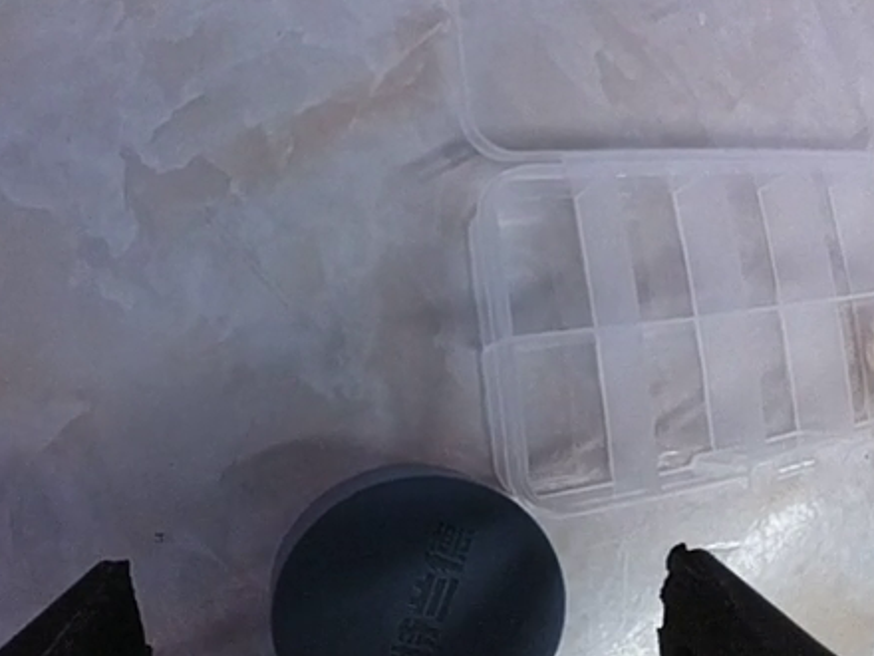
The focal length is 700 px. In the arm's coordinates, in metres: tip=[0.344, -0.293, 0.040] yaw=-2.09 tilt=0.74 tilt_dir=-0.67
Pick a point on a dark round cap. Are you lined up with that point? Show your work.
Dark round cap: at (420, 593)
Going straight down, the gripper lands at: (390, 582)
Error right in the image ≈ 0.005 m
Error up in the image ≈ -0.002 m
Image right, in the arm's axes = (cos(yaw), sin(yaw)) = (cos(-2.09), sin(-2.09)) = (-0.496, -0.868)
Image up, in the arm's axes = (-sin(yaw), cos(yaw)) = (0.868, -0.496)
Move = error right × image right + error up × image up = 0.005 × (-0.496, -0.868) + (-0.002) × (0.868, -0.496) = (-0.004, -0.003) m
New position = tip + move = (0.344, -0.293) + (-0.004, -0.003) = (0.340, -0.296) m
Distance to move = √((-0.004)² + (-0.003)²) = 0.005 m
Lined up (within 0.02 m)? 0.005 < 0.02, so yes
